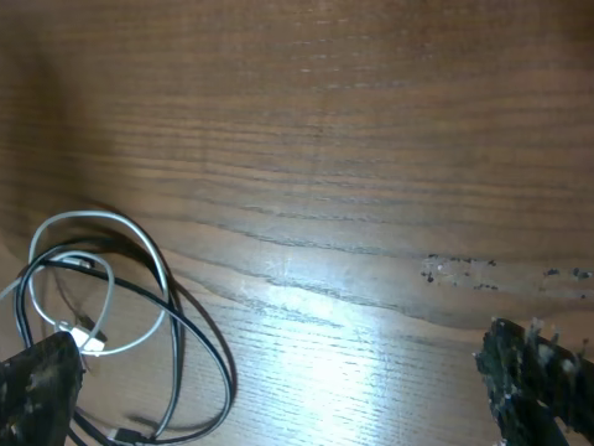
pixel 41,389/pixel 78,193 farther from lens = pixel 78,193
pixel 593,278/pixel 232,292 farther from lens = pixel 232,292
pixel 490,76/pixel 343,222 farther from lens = pixel 343,222
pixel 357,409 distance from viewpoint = 25cm
